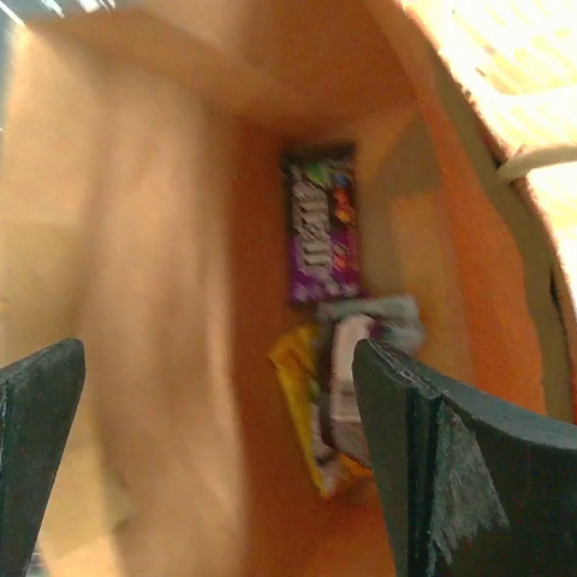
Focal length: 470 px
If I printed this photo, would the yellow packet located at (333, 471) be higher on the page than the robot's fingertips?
No.
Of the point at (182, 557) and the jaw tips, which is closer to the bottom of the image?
The point at (182, 557).
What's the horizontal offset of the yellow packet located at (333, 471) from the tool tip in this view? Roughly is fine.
3 inches to the right.
